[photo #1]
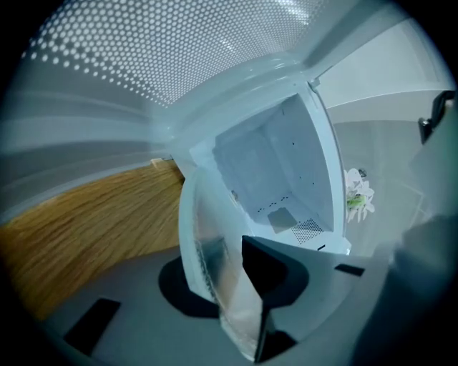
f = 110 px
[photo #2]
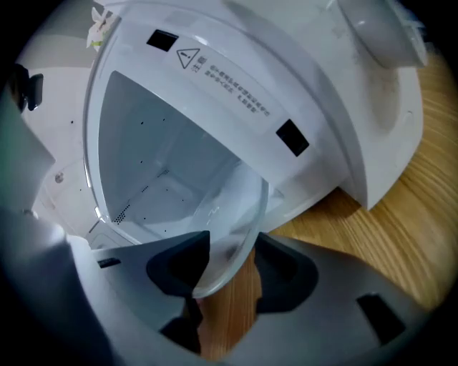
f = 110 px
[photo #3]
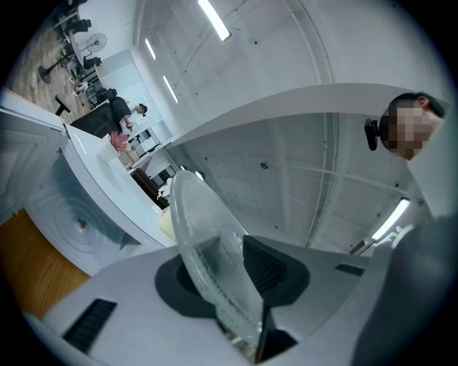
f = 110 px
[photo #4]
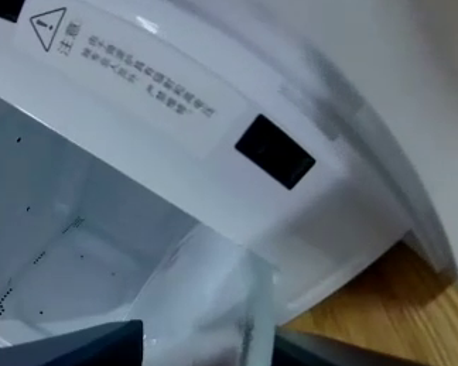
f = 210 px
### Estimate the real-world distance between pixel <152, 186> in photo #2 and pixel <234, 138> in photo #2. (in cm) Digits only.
32.8

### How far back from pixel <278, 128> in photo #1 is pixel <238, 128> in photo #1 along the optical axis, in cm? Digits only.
5.1

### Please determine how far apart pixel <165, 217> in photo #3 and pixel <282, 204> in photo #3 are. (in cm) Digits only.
322.1

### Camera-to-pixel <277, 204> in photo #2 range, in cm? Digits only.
8.6

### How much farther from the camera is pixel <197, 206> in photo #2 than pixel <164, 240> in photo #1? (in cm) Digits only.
24.0

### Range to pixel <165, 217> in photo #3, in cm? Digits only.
28.8

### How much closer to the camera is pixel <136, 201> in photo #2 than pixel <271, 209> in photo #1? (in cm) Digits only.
14.3

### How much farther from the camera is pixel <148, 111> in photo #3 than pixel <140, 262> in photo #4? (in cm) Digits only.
263.5

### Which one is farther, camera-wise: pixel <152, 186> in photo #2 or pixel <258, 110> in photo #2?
pixel <152, 186> in photo #2

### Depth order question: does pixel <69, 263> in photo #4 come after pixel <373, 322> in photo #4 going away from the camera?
Yes.

